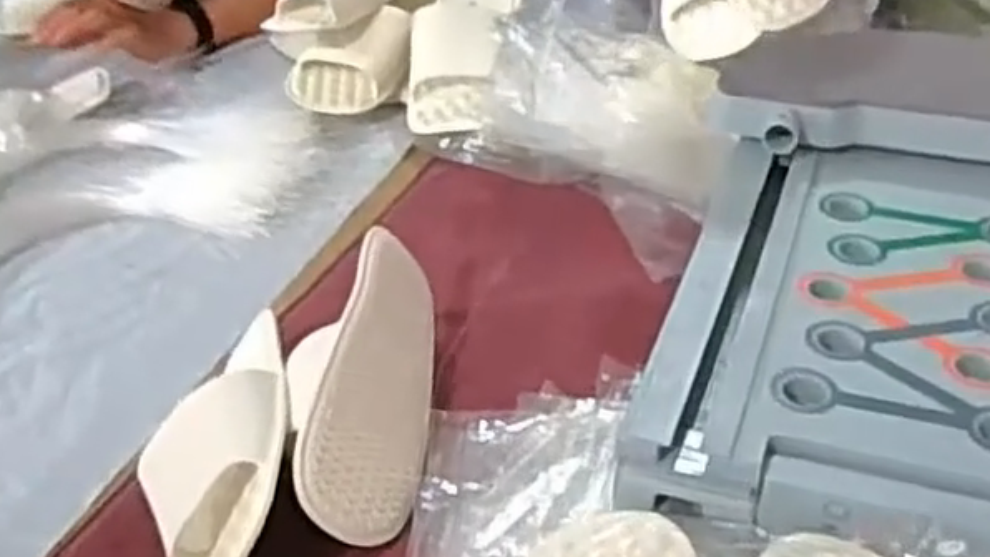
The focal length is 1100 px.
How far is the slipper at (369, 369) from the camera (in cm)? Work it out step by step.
Opposite edges: (369, 230), (369, 549)
True size across the view ~ 21.2 cm
Size in pixels = 549 - 230 = 319 px
Depth = focal length * true size / size in pixels = 1100 * 21.2 / 319 = 73.1 cm
